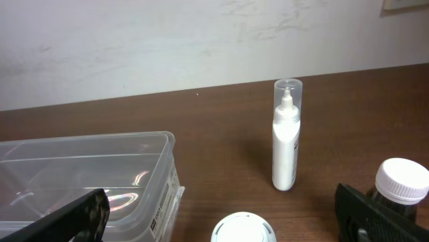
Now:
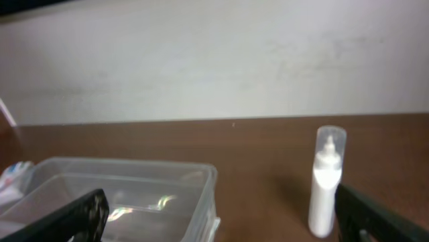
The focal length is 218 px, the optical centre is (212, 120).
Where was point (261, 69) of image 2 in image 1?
[221, 34]
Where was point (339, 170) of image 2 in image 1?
[298, 122]
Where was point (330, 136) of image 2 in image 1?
[287, 88]
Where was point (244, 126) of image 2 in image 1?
[208, 95]
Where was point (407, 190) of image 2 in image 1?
[358, 139]
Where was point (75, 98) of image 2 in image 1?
[14, 79]
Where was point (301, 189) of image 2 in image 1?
[265, 149]
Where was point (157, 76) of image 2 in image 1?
[110, 48]
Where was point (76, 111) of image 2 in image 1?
[19, 94]
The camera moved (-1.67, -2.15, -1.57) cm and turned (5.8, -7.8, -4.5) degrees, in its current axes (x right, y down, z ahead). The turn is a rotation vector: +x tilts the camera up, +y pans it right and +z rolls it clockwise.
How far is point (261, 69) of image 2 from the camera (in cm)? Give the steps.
In image 1: (221, 34)
Lens distortion: small
Without the rotation = (221, 34) rotated by (-5.8, 7.8, 4.5) degrees = (256, 60)
Parallax in y = 60 - 69 = -9 px, too small to triangulate
Depth by eye ≈ 58.3 cm
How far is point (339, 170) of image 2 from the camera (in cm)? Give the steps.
In image 1: (298, 122)
Lens distortion: small
Without the rotation = (298, 122) rotated by (-5.8, 7.8, 4.5) degrees = (334, 154)
Parallax in y = 154 - 170 = -16 px
Pixels from centre = 154 - 120 = 34 px
Depth = (focal length · move down - pixels from centre · move ahead) / parallax = (218 · (-2.15) - 34 · (-1.57)) / (-16) = (-468.7 - (-53.38)) / (-16) = -415.32 / (-16) = 26.0 cm
